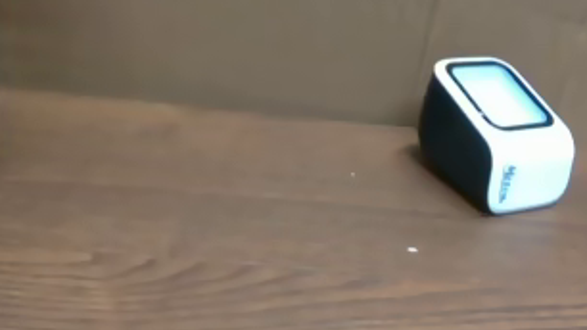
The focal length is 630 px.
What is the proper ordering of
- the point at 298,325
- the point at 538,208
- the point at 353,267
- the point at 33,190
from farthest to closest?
the point at 538,208 > the point at 33,190 > the point at 353,267 > the point at 298,325

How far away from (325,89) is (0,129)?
0.301 meters

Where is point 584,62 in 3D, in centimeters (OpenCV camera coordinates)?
(28.1, -9.9, 61.9)

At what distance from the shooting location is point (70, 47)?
59.8 centimetres

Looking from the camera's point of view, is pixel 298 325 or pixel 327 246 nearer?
pixel 298 325

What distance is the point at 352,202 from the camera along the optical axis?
1.603 feet

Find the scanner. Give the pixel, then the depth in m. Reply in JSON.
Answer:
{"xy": [495, 137], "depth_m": 0.483}

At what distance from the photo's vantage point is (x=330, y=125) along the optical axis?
620 millimetres

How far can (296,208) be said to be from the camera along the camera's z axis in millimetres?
472

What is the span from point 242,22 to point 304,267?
0.280m

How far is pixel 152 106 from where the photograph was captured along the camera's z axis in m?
0.604

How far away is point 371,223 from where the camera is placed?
0.466m

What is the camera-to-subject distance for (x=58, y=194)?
0.444 m

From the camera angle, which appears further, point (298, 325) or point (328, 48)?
point (328, 48)

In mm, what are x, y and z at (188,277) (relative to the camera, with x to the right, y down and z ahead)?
(-65, 70, 381)

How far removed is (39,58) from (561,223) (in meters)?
0.495

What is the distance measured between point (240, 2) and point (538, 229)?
32.6 centimetres

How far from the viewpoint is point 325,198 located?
19.26 inches
